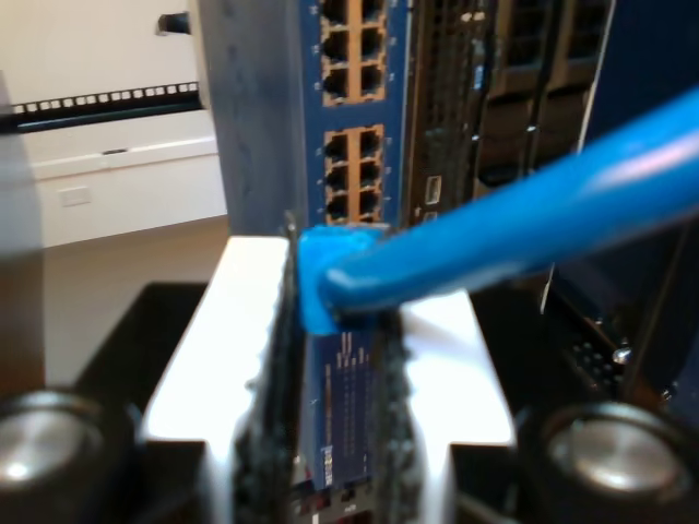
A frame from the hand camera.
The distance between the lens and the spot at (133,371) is 2.9in.
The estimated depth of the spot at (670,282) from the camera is 17.8in.
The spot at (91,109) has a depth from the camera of 37.9in.
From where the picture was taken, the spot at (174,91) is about 38.3in away.
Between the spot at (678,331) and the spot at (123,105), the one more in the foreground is the spot at (678,331).
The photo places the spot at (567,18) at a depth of 10.6in.
